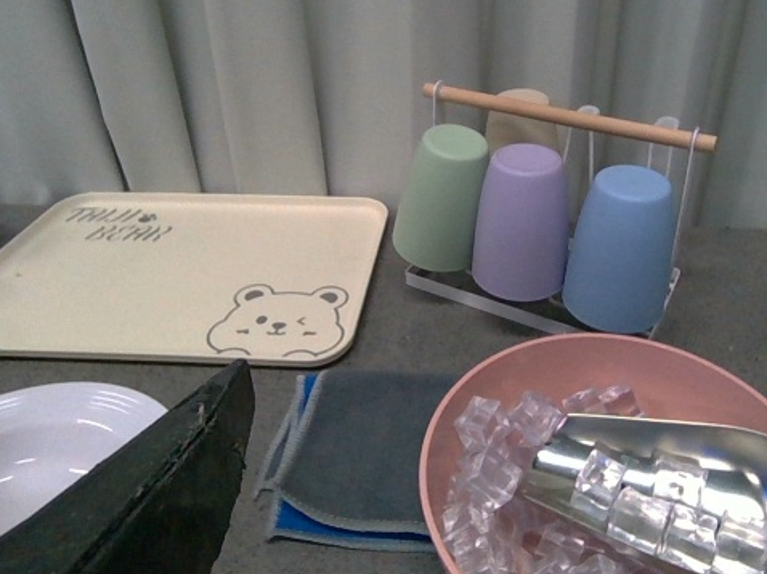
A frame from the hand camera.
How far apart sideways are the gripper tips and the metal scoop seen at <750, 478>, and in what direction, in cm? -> Right by 13.5cm.
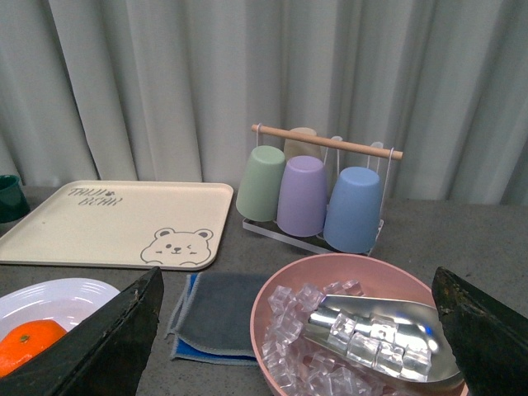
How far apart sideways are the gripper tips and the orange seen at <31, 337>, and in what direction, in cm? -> Left by 25.3cm.
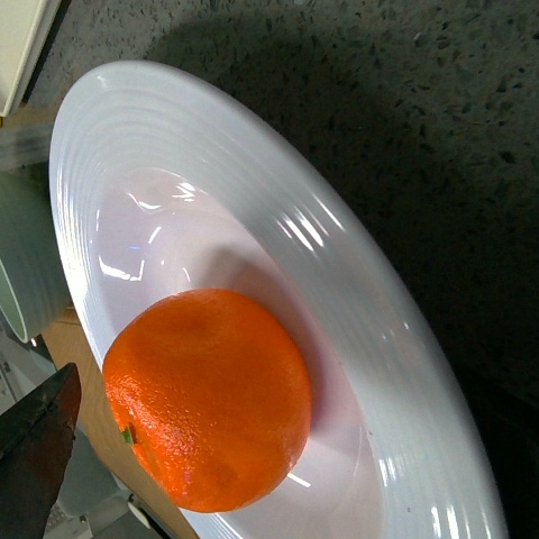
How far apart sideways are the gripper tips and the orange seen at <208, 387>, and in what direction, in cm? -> Left by 1.0cm.
